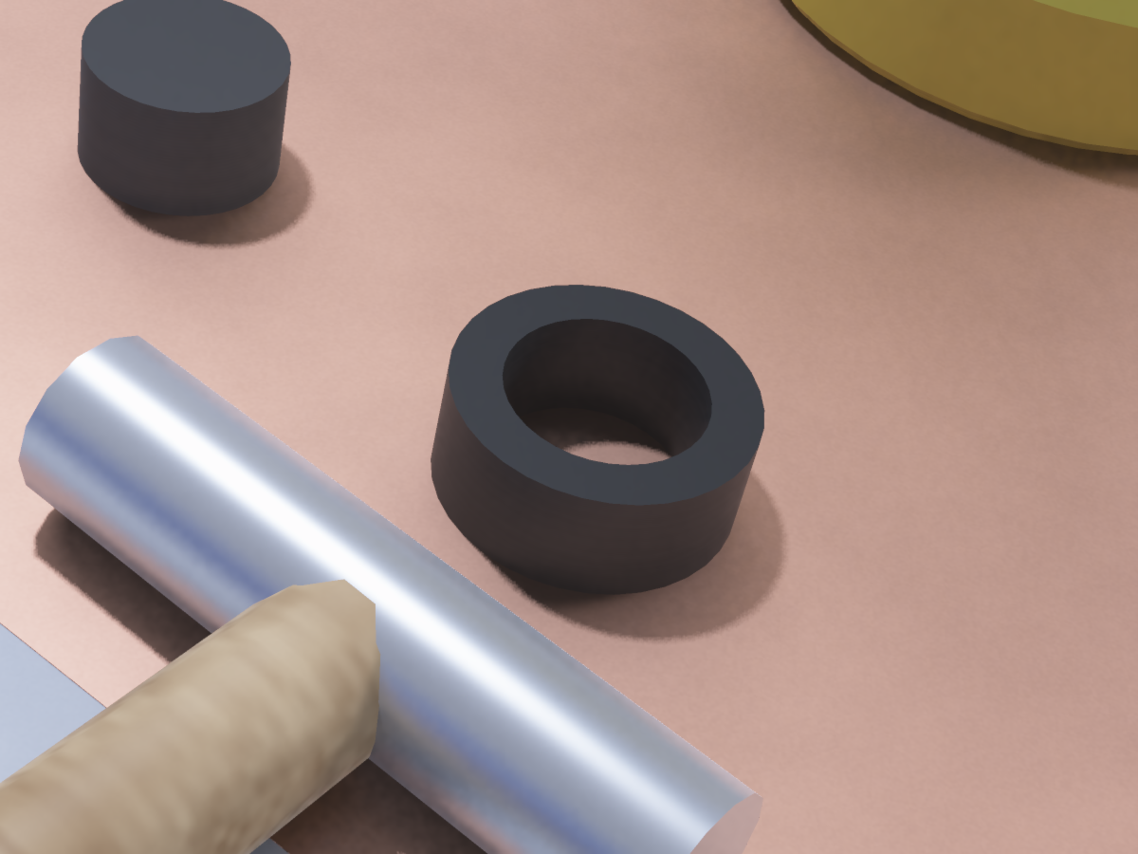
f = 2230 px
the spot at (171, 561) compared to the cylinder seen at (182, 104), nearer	spot at (171, 561)
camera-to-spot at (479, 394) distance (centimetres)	33
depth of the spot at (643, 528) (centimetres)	32
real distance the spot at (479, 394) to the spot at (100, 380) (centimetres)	6
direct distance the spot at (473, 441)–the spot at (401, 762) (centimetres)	6
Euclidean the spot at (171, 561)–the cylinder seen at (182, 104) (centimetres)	10
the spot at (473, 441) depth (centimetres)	32
